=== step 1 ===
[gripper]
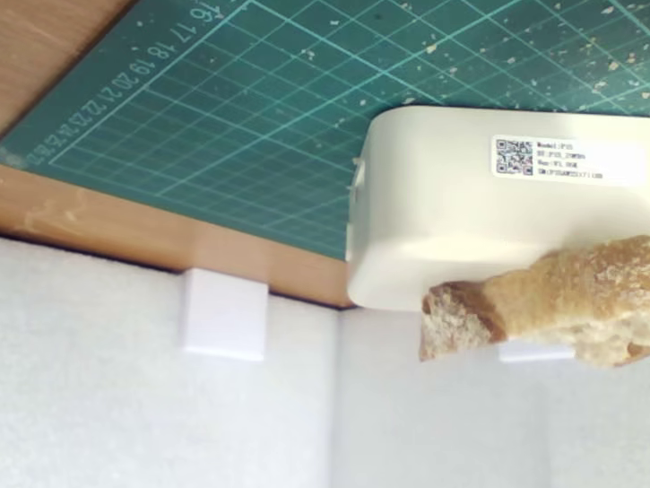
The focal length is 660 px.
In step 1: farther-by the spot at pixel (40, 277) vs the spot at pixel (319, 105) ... 7.6 inches
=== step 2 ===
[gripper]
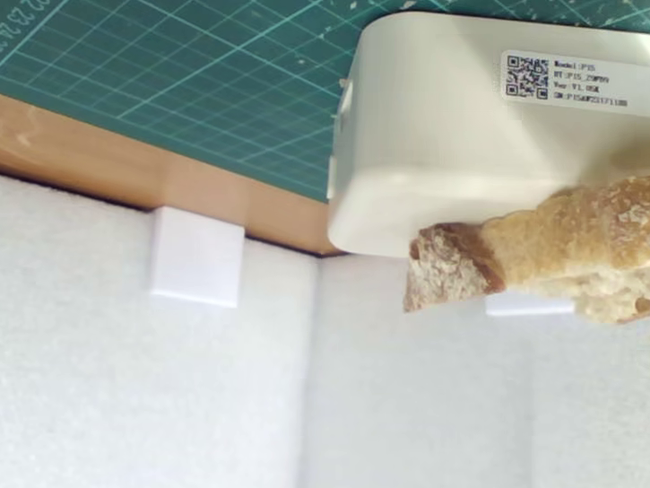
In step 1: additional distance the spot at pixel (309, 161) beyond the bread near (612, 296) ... 3.9 inches
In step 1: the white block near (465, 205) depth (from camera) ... 9.9 inches
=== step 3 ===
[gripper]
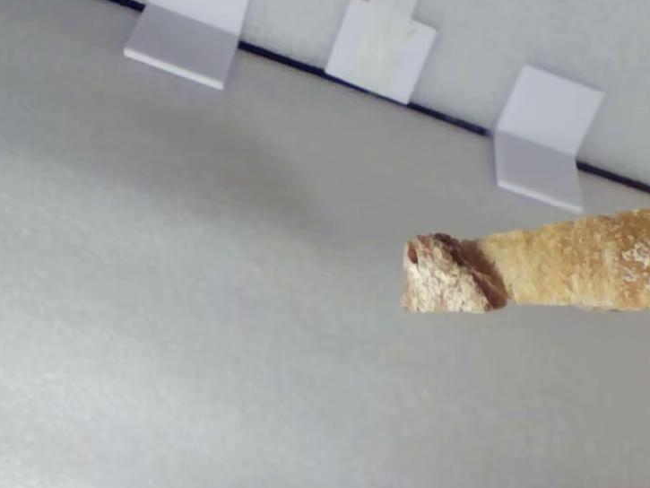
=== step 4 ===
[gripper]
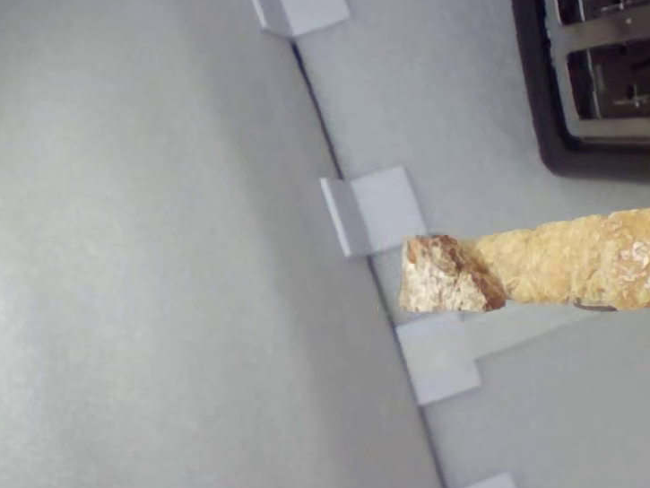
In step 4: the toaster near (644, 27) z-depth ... 18.2 inches
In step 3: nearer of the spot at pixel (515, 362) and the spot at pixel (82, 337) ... the spot at pixel (82, 337)
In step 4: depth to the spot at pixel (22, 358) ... 13.7 inches
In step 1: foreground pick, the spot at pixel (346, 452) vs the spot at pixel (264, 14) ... the spot at pixel (264, 14)
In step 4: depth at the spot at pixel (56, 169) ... 15.8 inches
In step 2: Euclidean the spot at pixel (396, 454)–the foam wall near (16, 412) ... 10.7 inches
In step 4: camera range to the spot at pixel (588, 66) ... 21.7 inches
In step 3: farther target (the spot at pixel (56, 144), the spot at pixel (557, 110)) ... the spot at pixel (557, 110)
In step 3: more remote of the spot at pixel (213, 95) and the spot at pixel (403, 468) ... the spot at pixel (213, 95)
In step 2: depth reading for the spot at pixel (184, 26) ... 9.6 inches
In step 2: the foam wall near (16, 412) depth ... 16.4 inches
